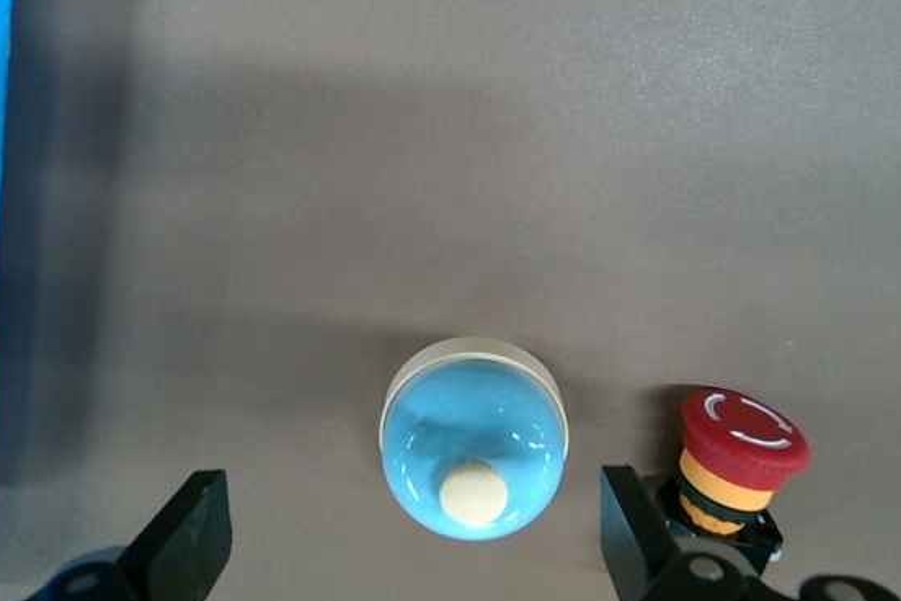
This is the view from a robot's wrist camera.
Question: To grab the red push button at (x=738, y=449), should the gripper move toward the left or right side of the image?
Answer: right

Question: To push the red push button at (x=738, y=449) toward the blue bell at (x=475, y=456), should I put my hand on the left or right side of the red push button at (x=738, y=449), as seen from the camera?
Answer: right

